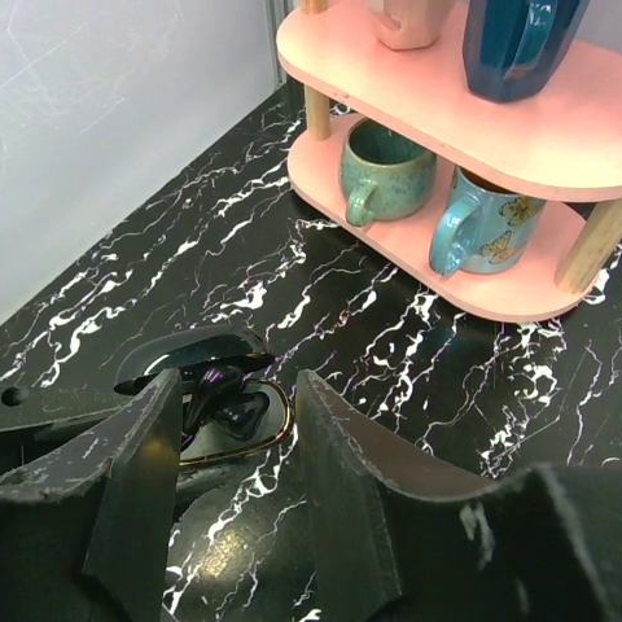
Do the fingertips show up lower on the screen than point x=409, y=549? No.
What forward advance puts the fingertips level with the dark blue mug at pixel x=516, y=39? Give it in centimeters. 29.9 centimeters along the approach axis.
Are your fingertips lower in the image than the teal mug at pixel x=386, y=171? Yes.
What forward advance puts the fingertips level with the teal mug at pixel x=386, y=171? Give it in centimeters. 36.0 centimeters along the approach axis.
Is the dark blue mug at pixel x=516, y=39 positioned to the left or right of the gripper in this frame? Going by the photo, right.
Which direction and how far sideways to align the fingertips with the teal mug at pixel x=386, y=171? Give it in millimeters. I'd say 151 millimeters right.
